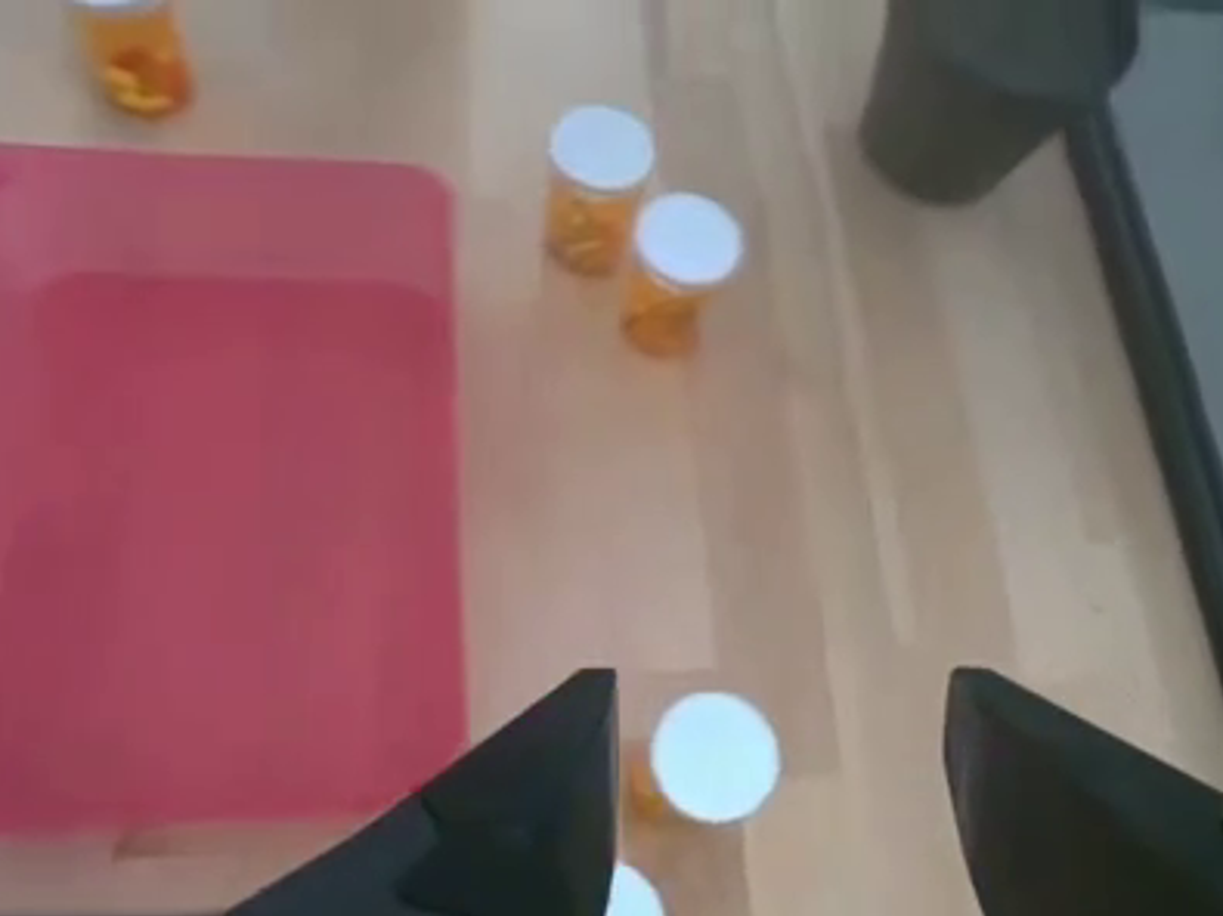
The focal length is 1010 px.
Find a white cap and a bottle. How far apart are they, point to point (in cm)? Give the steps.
White cap: at (713, 753), depth ~ 34.9 cm
Bottle: at (162, 75), depth ~ 45.1 cm
Offset across the image ~ 37.7 cm
Depth offset = 45.1 - 34.9 = 10.2 cm
Total distance = sqrt(offset across the image**2 + depth offset**2) = sqrt(37.7**2 + 10.2**2) = 39.1 cm
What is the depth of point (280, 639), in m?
0.398
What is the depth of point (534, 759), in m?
0.079
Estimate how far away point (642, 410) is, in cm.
46.1
